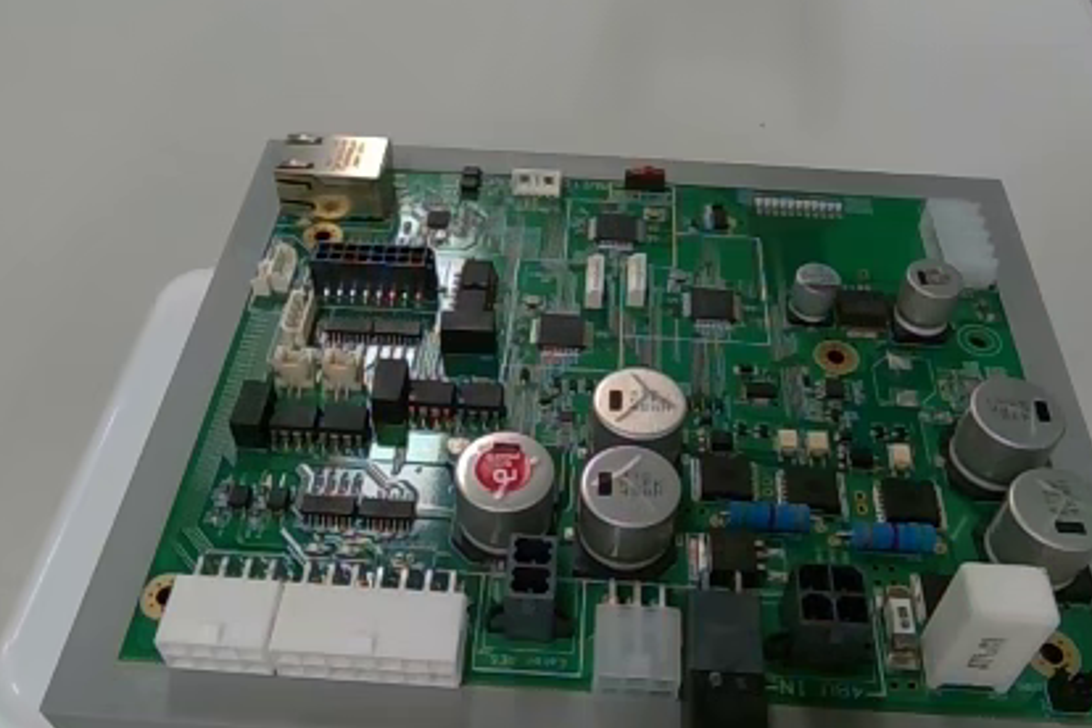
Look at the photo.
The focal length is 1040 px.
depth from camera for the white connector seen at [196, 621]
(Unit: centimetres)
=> Around 17.2 cm.
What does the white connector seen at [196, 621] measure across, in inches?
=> It measures about 0.7 in.
